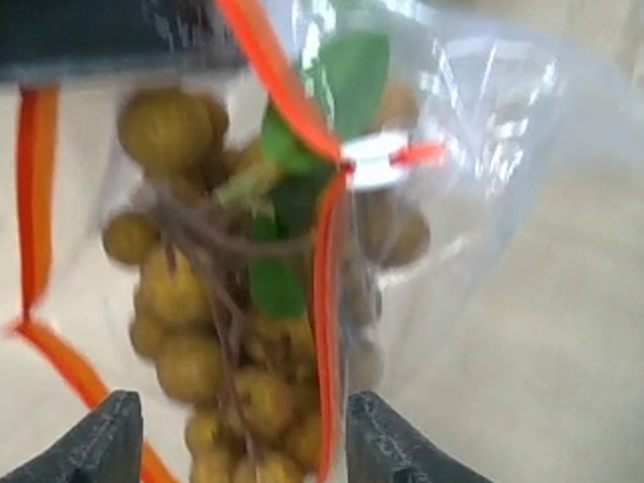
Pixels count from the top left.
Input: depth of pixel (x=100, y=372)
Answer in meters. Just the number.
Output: 0.421
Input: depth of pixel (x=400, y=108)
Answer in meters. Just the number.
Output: 0.208
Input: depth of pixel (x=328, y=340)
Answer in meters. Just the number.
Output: 0.209
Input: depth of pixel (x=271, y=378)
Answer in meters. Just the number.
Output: 0.231
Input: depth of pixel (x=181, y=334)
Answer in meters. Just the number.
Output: 0.246
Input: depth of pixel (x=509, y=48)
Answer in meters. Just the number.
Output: 0.237
